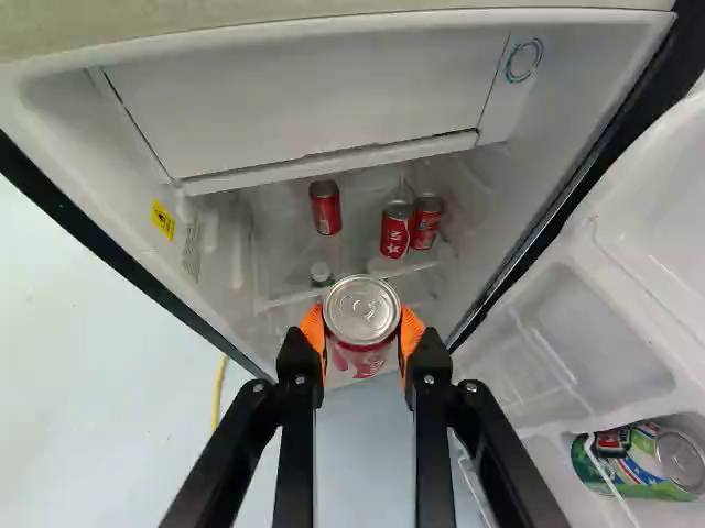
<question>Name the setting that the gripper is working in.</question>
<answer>It is working at an open, mostly empty white fridge.</answer>
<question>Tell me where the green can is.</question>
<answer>The green can is lying in a compartment of the open fridge door.</answer>
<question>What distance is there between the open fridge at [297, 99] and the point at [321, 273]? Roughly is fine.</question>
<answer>34 cm</answer>
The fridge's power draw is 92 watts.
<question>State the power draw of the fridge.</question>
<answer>The fridge's power draw is 92 watts.</answer>
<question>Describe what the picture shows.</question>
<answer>A black gripper with orange fingertips holds a silver-topped red can in front of an open white fridge with more red cans inside and a green can in its door.</answer>
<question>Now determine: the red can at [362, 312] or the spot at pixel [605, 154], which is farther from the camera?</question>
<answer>the spot at pixel [605, 154]</answer>
